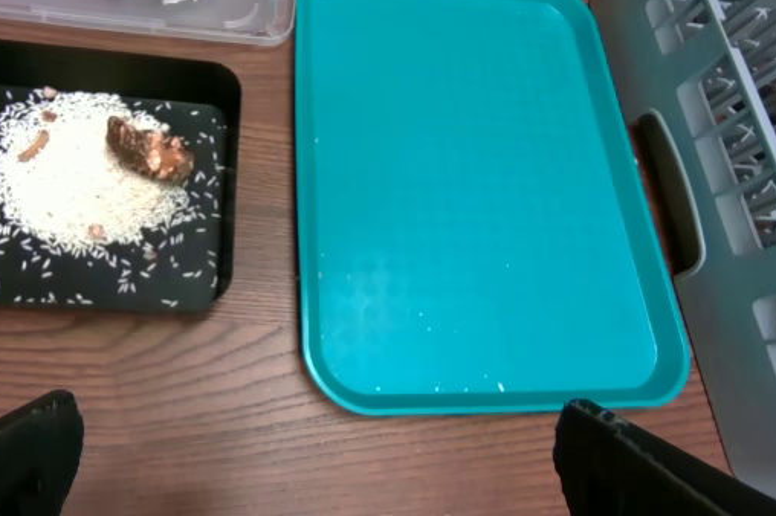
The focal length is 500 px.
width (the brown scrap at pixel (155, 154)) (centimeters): 3.3
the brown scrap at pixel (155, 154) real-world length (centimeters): 6.0
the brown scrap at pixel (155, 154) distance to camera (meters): 0.352
